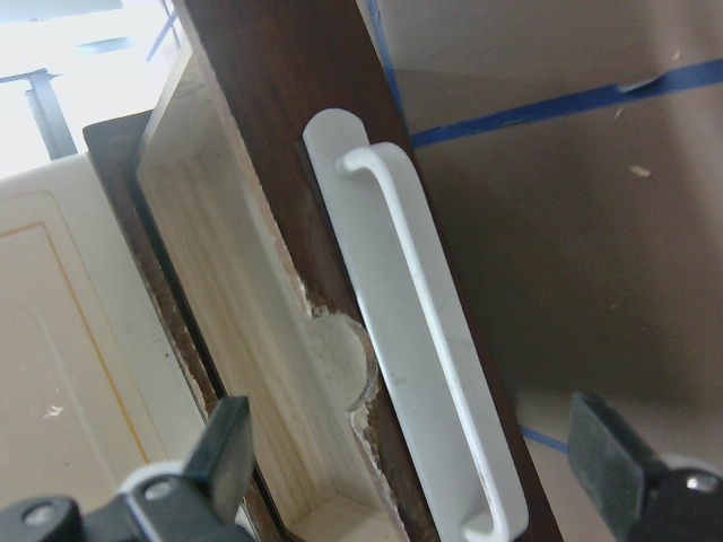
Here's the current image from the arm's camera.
Find the depth of the point at <171, 507>. (Unit: cm) Digits only.
=> 9.2
The point at <546, 427> or the point at <84, 405>, farther from camera?
=> point at <546, 427>
How far is the point at <538, 246> from me, looking through this camera? (Unit: cm) Digits only.
=> 33.3
The point at <84, 405> from the point at <163, 514>, distance? (Unit: cm) Digits only.
=> 26.5
The point at <321, 407> and the point at <163, 514>: which of them is farther from the lens?
=> point at <321, 407>
Find out if the point at <221, 439> is farther than 20 centimeters from the camera
Write 1 for yes and 0 for no.
=> 0
